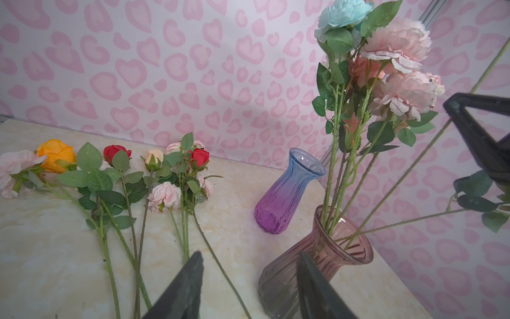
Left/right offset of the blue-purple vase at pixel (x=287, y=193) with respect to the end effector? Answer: right 10cm
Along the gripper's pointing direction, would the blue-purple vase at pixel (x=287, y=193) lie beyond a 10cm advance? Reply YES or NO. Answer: YES
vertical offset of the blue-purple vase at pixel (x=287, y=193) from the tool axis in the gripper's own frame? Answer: down 19cm
